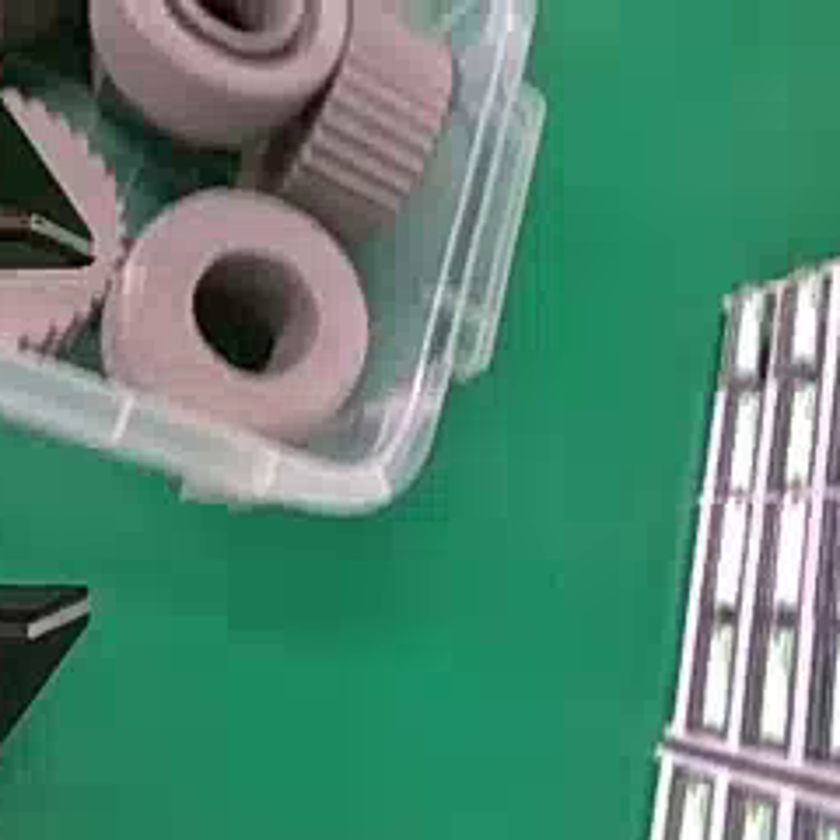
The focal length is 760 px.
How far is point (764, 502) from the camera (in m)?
0.496
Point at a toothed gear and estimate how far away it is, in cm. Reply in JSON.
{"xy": [341, 166], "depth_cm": 33.5}
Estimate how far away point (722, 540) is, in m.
0.514
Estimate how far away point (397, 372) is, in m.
0.296
